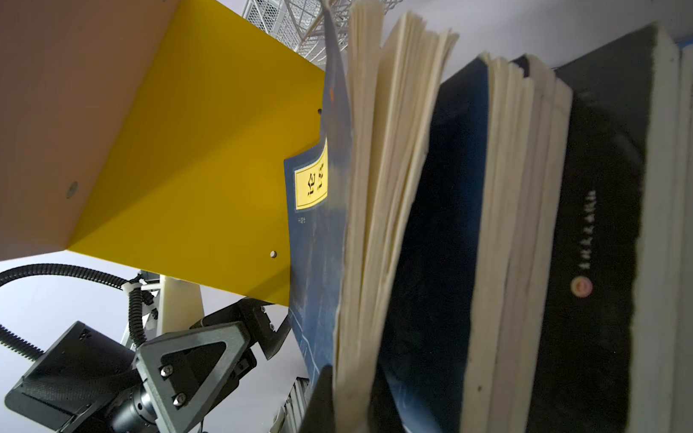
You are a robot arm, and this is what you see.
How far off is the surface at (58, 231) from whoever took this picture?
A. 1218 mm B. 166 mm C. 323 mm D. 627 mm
B
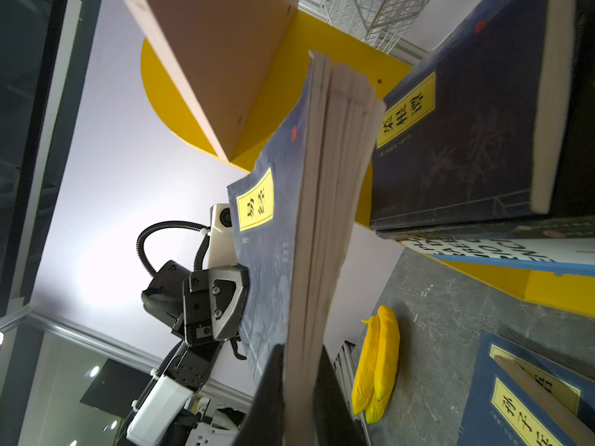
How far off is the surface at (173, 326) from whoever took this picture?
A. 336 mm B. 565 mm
A
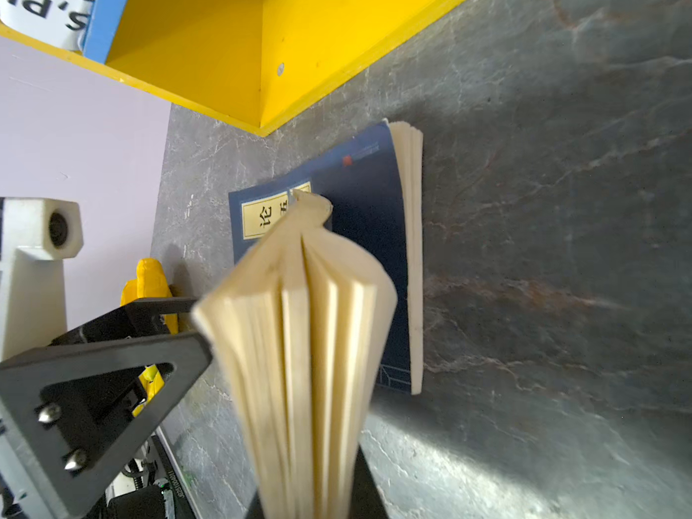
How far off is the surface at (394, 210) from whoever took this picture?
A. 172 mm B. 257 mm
A
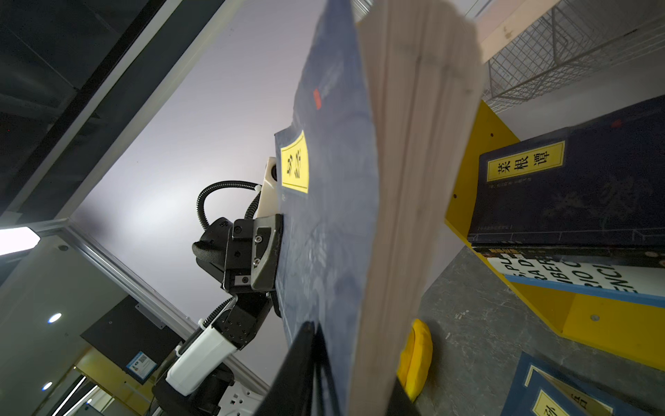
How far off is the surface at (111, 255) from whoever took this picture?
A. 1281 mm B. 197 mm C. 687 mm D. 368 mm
C
